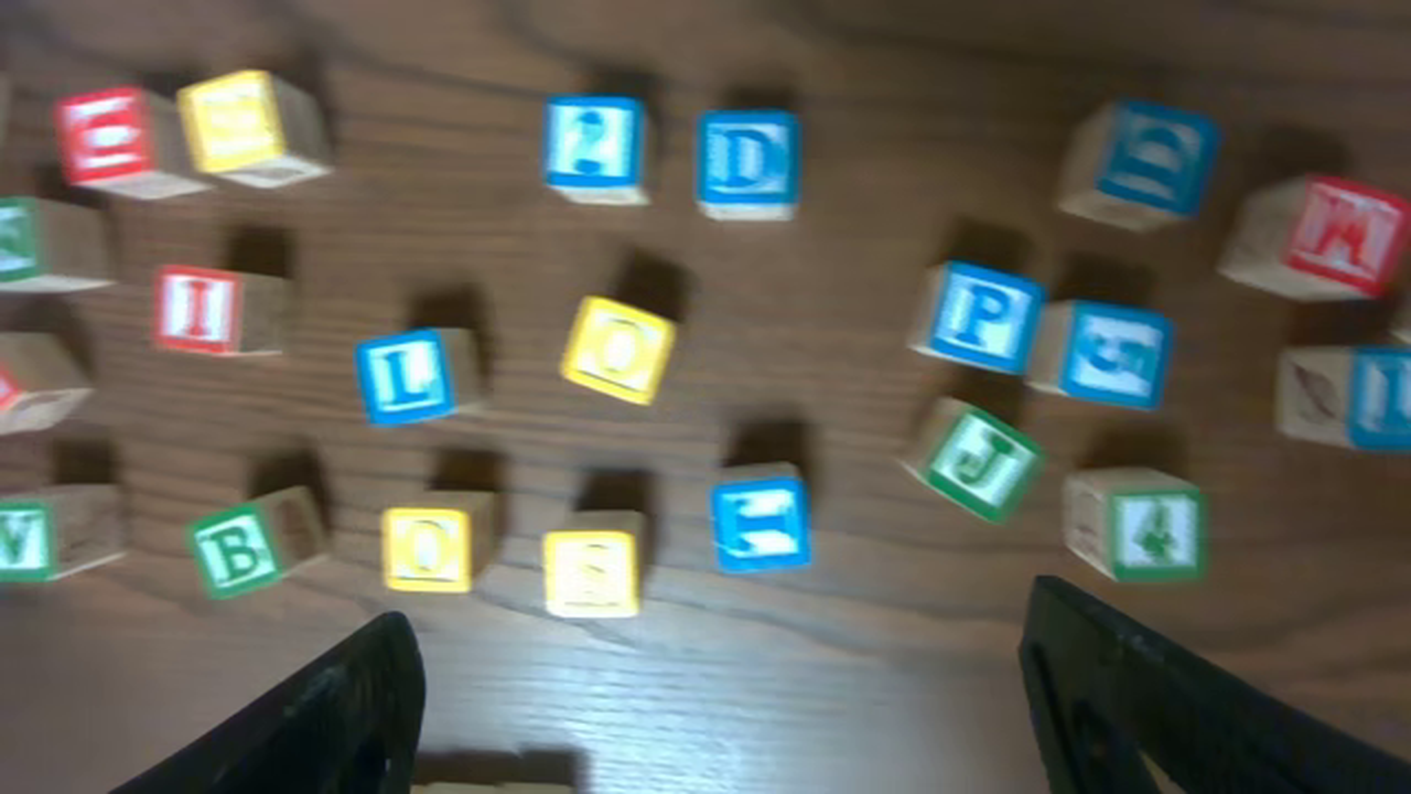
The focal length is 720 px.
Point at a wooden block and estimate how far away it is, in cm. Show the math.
Pixel: (60, 521)
Endpoints: (62, 486), (62, 576)
Size in pixels = 576 − 486 = 90 px
Actual size ≈ 3.4 cm
Depth = focal length × actual size ÷ size in pixels = 720 × 3.4 ÷ 90 = 27.2 cm
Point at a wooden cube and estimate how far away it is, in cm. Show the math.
Pixel: (1134, 510)
Endpoints: (1134, 468), (1134, 581)
Size in pixels = 581 − 468 = 113 px
Actual size ≈ 3.8 cm
Depth = focal length × actual size ÷ size in pixels = 720 × 3.8 ÷ 113 = 24.2 cm
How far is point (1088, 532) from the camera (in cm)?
24.8
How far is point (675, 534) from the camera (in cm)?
27.6
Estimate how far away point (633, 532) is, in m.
0.251
